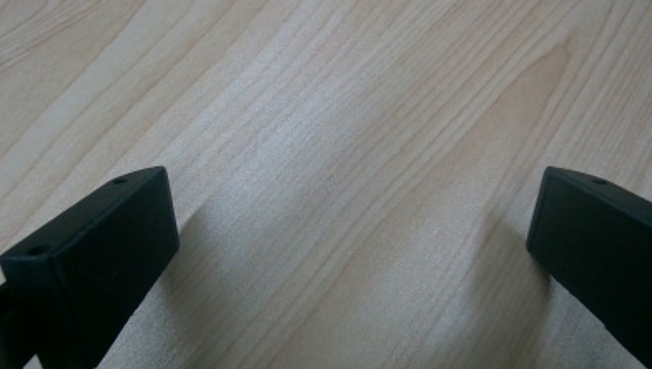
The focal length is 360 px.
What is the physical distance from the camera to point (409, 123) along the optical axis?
110 mm

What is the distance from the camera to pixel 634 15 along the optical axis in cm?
12.8

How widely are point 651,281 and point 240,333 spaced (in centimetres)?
8.2

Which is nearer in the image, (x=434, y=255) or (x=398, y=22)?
(x=434, y=255)

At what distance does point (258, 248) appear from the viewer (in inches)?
3.73

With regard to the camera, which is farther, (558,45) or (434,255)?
(558,45)

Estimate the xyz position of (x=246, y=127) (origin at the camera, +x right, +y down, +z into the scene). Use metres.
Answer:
(-0.024, -0.017, 0.109)

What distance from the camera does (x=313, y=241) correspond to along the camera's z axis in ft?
0.313

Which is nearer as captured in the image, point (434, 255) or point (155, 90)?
point (434, 255)

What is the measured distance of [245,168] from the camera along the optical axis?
10.4cm

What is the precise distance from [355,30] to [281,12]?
27 mm

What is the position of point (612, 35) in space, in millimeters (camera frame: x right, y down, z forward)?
(100, -52, 124)

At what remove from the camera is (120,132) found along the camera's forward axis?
0.108 meters

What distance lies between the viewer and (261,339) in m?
0.086

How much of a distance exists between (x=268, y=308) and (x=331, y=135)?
52 millimetres

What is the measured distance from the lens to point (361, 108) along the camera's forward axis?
0.366 feet

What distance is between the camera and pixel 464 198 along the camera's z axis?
0.100m

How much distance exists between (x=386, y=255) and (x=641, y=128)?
0.090 meters

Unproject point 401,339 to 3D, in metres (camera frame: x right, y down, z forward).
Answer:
(0.018, 0.037, 0.086)

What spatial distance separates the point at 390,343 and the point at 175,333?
5.2 centimetres

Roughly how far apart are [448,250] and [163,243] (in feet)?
0.228
